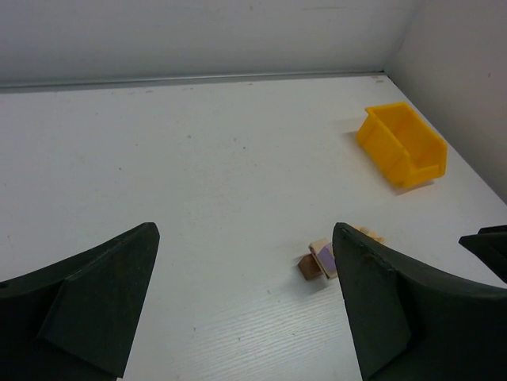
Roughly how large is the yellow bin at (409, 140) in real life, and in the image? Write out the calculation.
Physical size: about 19.6 cm
Edges: (366, 110), (433, 178)
Size in the image = sqrt((433 - 366)^2 + (178 - 110)^2) = 95 px
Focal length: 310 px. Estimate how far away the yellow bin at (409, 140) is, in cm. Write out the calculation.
Depth = focal length * physical size / size in the image = 310 * 19.6 / 95 = 64.0 cm
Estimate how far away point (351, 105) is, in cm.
76.6
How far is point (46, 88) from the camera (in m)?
0.591
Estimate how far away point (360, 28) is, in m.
0.803
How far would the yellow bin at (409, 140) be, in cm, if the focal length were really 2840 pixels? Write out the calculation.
Depth = focal length * physical size / size in the image = 2840 * 19.6 / 95 = 585.9 cm
